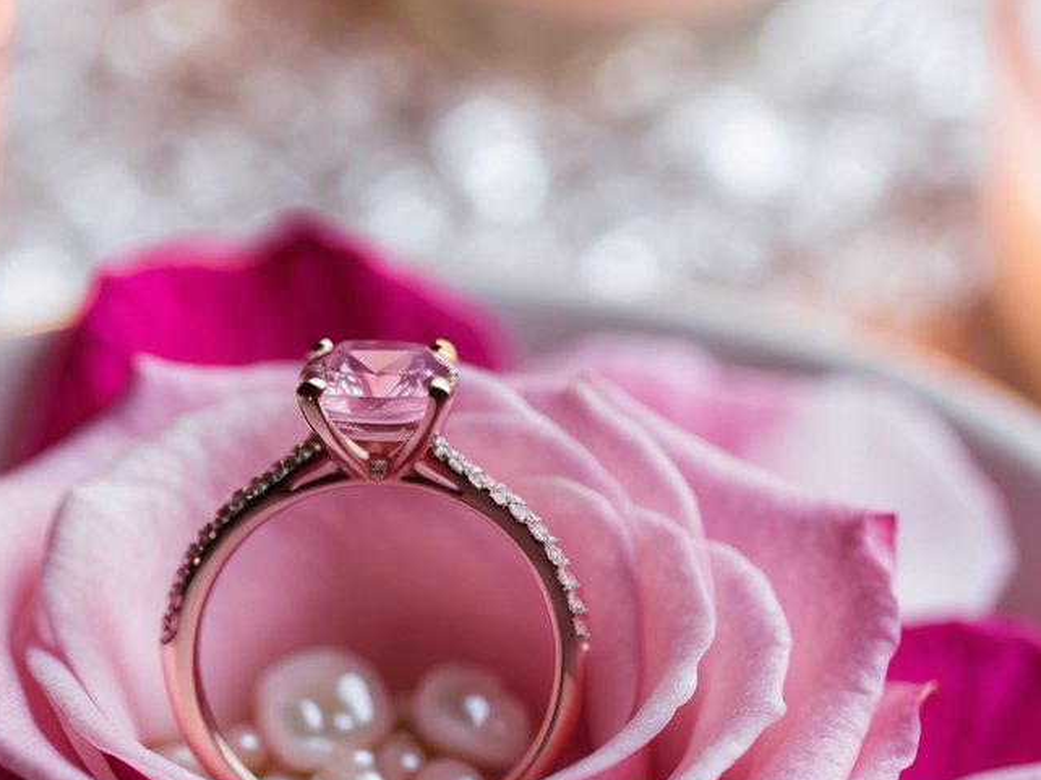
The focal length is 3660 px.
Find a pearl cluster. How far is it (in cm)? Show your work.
Position in the image: (376, 733)
Edge pixels: (172, 750), (531, 738)
Size in pixels = sqrt((531 - 172)^2 + (750 - 738)^2) = 359 px
True size: about 1.9 cm
Depth = focal length * true size / size in pixels = 3660 * 1.9 / 359 = 19.4 cm
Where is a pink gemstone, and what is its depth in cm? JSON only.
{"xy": [376, 388], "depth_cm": 17.8}
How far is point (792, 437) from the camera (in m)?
0.221
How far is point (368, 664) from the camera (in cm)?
20.1
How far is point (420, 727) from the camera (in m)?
0.196
